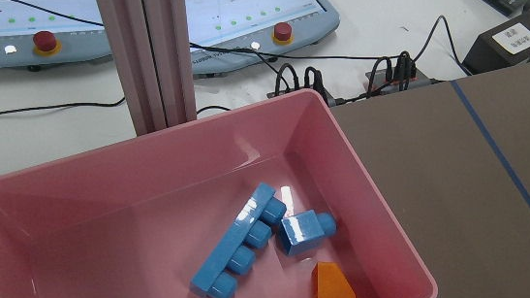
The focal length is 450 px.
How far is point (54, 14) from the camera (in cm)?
70.3
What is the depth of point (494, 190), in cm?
56.6
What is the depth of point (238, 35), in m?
0.739
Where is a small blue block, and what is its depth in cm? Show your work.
Position in the image: (302, 232)
Edge pixels: (280, 239), (335, 221)
Span in the image = sqrt((335 - 280)**2 + (239 - 221)**2) = 58 px
True span ~ 6.1 cm
Depth = focal length * true span / span in the image = 450 * 6.1 / 58 = 47.3 cm
